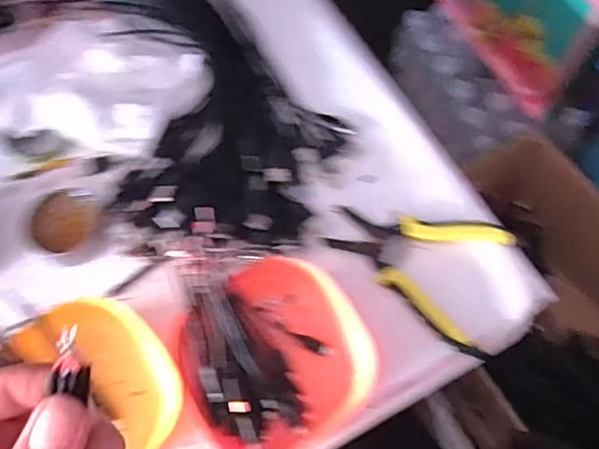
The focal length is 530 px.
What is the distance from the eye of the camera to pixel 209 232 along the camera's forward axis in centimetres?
43.1

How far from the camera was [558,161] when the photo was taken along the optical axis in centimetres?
69.8

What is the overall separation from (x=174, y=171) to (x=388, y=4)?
31.55 inches

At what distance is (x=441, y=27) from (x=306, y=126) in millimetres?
577

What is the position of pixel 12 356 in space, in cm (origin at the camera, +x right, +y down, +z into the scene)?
(-21.8, 10.1, 41.1)

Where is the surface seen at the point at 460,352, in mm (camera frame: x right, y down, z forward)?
(129, 103, 417)

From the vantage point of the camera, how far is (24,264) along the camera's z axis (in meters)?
0.467

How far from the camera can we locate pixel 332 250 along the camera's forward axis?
46.1 cm

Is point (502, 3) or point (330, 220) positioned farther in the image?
point (502, 3)

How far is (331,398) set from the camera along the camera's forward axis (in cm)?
40.6

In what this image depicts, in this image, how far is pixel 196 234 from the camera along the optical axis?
1.406 ft

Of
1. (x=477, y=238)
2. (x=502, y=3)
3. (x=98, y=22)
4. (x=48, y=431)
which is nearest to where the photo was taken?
(x=48, y=431)

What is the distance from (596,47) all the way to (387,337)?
0.525 m

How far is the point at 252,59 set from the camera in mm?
549

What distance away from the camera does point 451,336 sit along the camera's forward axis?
1.369ft

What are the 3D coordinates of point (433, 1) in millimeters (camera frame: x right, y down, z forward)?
(248, -413, 968)

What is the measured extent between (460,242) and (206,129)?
26.1 centimetres

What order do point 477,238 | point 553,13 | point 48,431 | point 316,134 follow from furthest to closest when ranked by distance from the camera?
point 553,13 → point 316,134 → point 477,238 → point 48,431

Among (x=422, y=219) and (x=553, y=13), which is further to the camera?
(x=553, y=13)

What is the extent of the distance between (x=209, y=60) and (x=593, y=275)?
588 millimetres

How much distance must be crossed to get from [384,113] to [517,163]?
0.323 metres

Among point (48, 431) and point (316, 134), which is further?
point (316, 134)

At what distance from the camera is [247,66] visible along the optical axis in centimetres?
54.6
